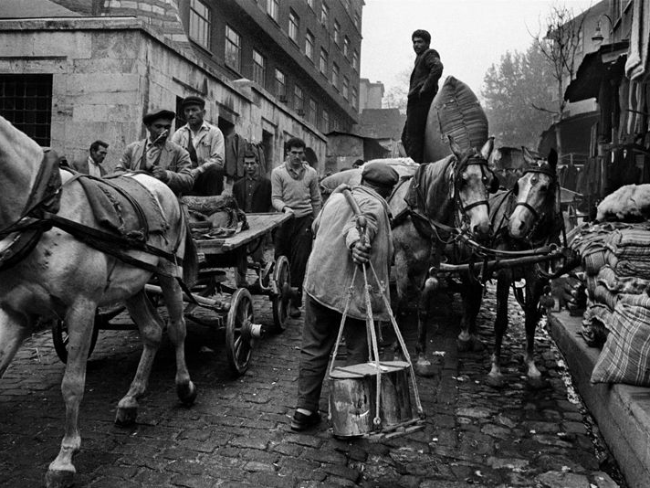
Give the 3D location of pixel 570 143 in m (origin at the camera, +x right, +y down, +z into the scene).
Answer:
(15.21, -6.26, 33.26)

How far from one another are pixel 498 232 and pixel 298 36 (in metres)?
28.3

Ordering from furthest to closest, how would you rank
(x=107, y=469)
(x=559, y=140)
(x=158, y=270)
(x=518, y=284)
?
(x=559, y=140) → (x=518, y=284) → (x=158, y=270) → (x=107, y=469)

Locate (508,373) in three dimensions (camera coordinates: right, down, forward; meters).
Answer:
(1.98, 1.40, 5.80)

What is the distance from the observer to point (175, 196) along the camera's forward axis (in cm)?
487

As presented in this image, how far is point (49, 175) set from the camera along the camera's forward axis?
325 centimetres

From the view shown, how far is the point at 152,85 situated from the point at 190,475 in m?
9.62

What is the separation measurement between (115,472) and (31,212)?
1693mm

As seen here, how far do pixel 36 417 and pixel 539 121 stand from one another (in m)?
57.7

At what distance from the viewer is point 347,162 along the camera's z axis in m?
27.5

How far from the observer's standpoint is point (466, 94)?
7647 mm

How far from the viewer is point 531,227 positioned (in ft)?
17.6

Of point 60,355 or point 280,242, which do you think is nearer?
point 60,355

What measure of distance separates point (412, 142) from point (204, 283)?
171 inches

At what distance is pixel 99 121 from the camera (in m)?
10.9

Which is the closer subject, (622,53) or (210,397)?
(210,397)

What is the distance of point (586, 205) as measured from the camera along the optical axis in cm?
1543

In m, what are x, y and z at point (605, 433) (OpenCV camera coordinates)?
(2.14, 1.44, 4.09)

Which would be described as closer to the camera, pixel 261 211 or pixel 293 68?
pixel 261 211

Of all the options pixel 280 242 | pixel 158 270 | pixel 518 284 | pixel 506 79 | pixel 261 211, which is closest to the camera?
pixel 158 270

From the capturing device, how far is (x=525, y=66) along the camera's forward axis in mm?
61045

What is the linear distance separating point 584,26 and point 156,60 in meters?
41.5

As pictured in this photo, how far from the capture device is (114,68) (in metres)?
10.8
